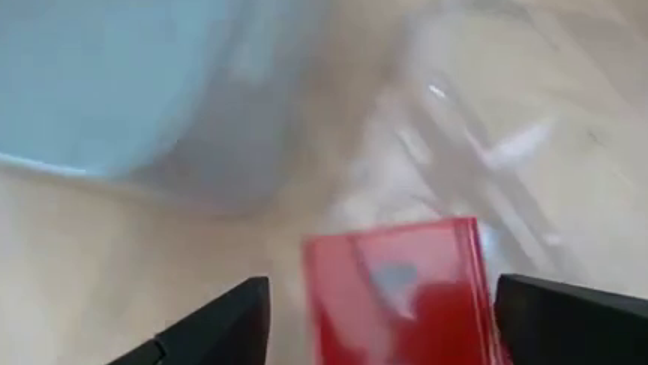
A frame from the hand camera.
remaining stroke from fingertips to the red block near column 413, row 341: 0.8 centimetres.
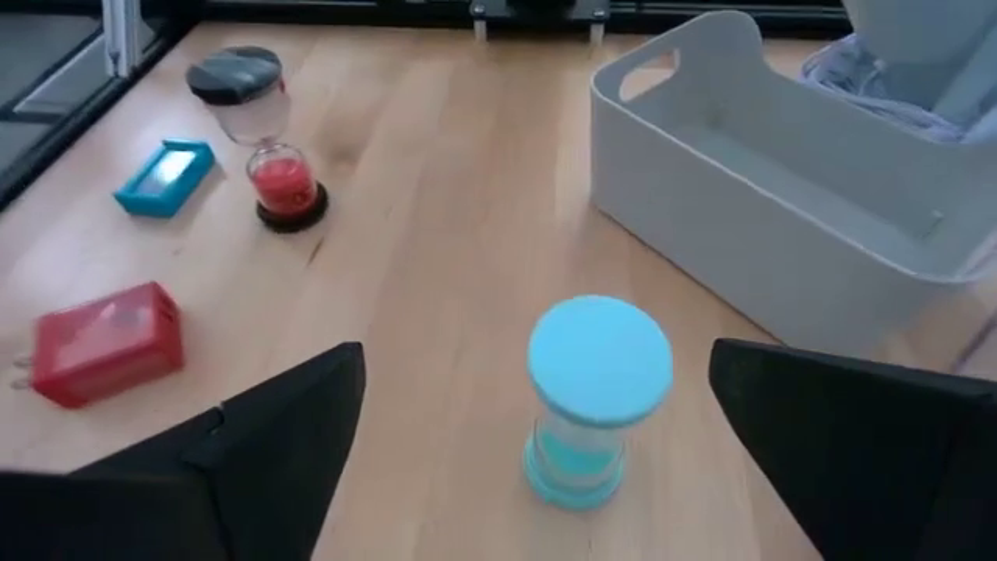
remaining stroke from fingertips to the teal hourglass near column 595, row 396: 2.9 centimetres.
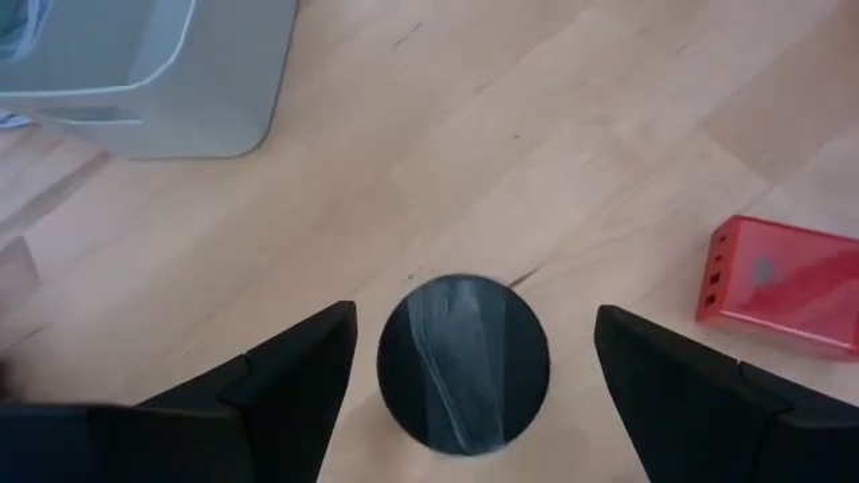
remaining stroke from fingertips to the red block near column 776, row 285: 5.9 centimetres.
